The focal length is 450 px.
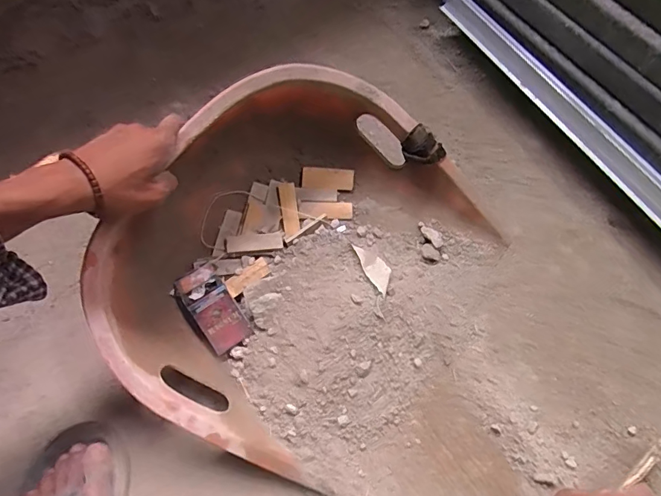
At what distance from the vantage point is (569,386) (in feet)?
1.698

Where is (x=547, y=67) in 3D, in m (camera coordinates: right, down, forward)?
(0.311, -0.258, 0.642)

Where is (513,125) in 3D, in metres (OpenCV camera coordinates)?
(0.269, -0.180, 0.660)

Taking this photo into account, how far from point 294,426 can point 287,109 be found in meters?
0.365

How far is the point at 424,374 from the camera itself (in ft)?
1.721

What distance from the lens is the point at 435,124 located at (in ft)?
2.220

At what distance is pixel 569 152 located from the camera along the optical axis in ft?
2.096

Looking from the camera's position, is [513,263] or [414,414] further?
[513,263]

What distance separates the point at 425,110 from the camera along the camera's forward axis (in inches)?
27.26

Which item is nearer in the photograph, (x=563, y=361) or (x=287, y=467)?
(x=287, y=467)

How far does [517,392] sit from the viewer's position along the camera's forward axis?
1.693 feet

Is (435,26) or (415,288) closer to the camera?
(415,288)

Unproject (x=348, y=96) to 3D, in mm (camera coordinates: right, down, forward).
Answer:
(22, -181, 536)

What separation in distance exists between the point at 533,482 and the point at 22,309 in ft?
2.239

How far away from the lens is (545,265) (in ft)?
1.880

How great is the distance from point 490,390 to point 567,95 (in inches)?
16.33

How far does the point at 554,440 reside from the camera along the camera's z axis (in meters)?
0.494

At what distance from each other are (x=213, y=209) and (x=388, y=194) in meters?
0.230

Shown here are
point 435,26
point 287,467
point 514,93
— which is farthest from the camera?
point 435,26

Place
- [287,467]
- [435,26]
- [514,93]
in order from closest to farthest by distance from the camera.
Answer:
1. [287,467]
2. [514,93]
3. [435,26]

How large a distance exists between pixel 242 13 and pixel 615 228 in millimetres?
767

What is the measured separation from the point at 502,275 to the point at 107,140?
18.57 inches

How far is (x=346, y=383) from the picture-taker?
49.8 cm
